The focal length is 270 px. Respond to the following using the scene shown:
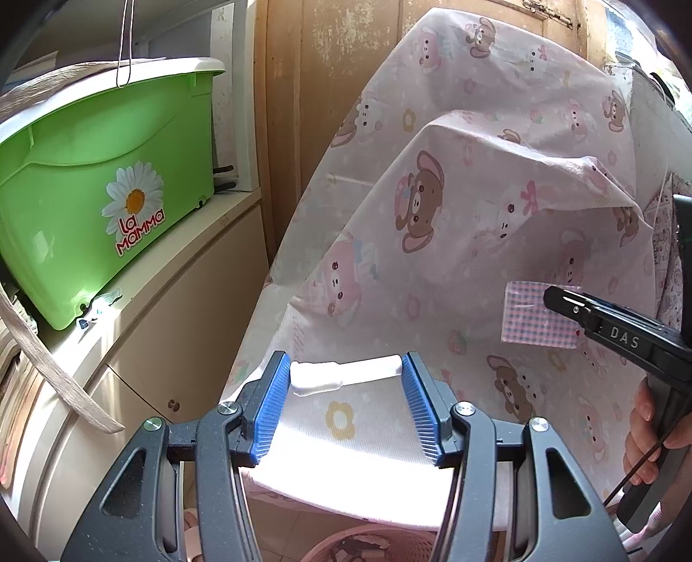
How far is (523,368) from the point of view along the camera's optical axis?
236 millimetres

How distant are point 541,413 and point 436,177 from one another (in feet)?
0.860

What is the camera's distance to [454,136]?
0.200m

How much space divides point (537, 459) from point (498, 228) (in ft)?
0.668

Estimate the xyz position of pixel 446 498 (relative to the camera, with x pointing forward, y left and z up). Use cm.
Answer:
(14.7, -8.0, -16.3)

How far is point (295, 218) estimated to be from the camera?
0.987ft

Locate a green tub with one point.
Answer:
[100, 195]

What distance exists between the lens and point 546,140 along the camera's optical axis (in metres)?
0.253

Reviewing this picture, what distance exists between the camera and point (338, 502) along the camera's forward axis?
0.148 m

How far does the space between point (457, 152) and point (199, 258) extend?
390 mm

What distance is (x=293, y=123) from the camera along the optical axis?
0.543 meters

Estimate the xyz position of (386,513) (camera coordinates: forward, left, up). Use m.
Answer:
(0.141, -0.031, -0.164)

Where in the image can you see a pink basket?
[368, 547]

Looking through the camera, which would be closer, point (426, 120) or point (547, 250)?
point (547, 250)

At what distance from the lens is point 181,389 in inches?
14.84

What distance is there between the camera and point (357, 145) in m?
0.281

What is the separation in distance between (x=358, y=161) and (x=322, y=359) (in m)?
0.222

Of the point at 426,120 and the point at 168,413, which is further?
the point at 168,413
